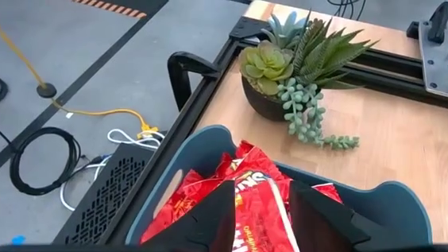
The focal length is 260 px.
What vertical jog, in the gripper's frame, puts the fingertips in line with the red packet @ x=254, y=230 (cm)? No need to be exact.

down 5

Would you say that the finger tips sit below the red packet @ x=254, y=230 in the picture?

no

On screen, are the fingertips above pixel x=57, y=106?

no

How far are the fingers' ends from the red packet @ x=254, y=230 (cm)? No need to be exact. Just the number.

6

